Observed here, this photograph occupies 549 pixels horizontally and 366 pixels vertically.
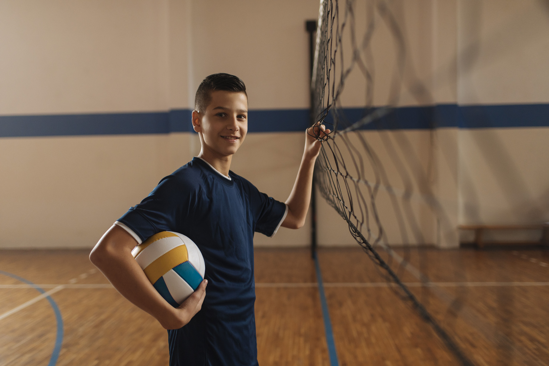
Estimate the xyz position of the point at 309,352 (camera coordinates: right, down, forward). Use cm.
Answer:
(21, 102, 209)

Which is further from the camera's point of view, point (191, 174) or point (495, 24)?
point (495, 24)

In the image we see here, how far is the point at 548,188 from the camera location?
13.1ft

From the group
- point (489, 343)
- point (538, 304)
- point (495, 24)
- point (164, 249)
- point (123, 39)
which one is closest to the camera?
point (164, 249)

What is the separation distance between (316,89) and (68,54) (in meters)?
3.75

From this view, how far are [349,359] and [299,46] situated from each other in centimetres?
402

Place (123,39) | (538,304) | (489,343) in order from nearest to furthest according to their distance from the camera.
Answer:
(489,343)
(538,304)
(123,39)

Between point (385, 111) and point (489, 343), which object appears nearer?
point (489, 343)

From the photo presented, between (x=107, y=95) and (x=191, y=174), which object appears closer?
(x=191, y=174)

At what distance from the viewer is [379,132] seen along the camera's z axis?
181 inches

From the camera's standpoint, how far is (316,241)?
4.85 meters

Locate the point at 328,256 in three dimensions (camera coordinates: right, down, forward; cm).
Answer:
(70, 94, 441)

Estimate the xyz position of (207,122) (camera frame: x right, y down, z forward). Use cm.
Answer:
(-21, -19, 107)

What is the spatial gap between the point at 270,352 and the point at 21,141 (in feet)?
15.9

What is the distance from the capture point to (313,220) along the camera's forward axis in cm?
454

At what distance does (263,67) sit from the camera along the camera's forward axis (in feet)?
15.8

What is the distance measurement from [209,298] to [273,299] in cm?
210

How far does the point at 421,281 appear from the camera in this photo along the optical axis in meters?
3.42

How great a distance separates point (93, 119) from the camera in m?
4.92

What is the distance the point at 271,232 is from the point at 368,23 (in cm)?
415

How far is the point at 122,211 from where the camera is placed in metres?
4.91

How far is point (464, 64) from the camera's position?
14.1 ft

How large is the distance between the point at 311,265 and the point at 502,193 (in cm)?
257
